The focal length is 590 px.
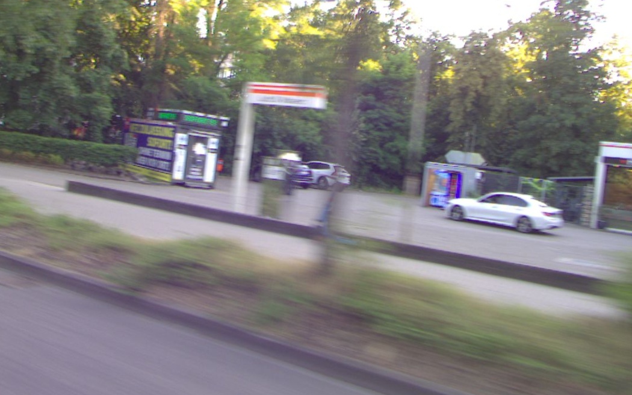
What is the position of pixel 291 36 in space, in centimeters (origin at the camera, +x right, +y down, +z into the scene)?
(-25, -154, 581)

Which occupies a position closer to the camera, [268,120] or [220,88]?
[220,88]

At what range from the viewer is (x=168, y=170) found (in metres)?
26.7

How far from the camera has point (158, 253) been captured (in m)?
6.51

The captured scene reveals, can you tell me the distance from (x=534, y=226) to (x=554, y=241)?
1380mm

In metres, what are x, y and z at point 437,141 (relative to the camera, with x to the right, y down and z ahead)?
(11.26, -5.04, 55.87)

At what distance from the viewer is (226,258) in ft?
20.6

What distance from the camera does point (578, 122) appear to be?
41.3 m

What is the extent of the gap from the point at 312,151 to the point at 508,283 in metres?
31.5

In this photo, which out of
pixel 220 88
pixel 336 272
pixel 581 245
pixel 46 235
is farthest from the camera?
pixel 220 88

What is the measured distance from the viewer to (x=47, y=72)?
25.7 m

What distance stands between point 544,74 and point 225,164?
2644 cm

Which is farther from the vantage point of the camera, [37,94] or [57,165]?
[57,165]

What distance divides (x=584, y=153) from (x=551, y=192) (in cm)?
436

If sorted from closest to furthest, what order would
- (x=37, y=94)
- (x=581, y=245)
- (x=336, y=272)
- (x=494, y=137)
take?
1. (x=336, y=272)
2. (x=581, y=245)
3. (x=37, y=94)
4. (x=494, y=137)

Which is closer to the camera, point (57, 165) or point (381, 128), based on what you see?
point (57, 165)

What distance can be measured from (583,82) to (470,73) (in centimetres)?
788

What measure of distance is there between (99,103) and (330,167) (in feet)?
77.9

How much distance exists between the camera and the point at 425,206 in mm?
31783

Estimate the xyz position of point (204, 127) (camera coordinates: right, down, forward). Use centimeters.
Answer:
(-519, -315, 2726)

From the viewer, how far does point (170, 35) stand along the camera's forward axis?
38.4 meters

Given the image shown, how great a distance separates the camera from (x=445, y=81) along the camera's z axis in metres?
53.6

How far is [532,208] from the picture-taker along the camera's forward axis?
2423cm
